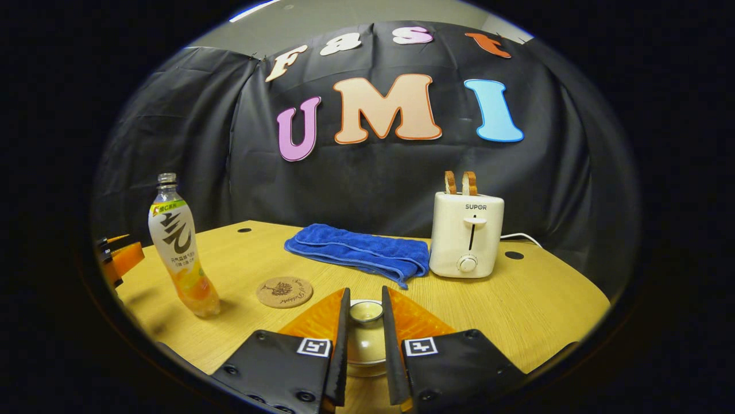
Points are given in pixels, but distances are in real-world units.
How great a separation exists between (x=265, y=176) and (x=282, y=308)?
34.05 inches

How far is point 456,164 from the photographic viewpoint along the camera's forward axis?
1.977 feet

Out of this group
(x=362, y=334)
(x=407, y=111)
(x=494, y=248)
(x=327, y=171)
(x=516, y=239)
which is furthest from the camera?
(x=327, y=171)

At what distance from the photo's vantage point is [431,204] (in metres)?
0.661

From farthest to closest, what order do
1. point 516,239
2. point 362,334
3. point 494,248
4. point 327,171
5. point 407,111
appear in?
point 327,171, point 407,111, point 516,239, point 494,248, point 362,334

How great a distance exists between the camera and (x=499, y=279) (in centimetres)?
28.8

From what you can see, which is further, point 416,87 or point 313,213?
point 313,213

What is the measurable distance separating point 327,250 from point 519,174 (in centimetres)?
70.5

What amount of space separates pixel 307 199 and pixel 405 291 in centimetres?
66.5

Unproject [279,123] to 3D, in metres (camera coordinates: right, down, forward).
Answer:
(-0.468, -0.530, 0.800)

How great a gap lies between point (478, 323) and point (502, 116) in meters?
0.771

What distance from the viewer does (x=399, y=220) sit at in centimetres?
71.2

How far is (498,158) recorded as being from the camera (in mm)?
532

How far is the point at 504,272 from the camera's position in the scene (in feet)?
1.010

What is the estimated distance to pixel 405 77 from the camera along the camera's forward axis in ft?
1.904

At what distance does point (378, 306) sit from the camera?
12.1 centimetres

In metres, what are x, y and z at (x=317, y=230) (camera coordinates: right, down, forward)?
(-0.145, 0.063, 0.519)

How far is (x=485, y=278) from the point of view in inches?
11.96

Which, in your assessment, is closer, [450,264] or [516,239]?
[450,264]

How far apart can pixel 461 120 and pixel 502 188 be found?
0.327 meters

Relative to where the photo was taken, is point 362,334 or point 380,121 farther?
point 380,121

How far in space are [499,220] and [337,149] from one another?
66.7 centimetres

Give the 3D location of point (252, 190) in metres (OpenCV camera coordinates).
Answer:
(-0.642, -0.130, 0.884)
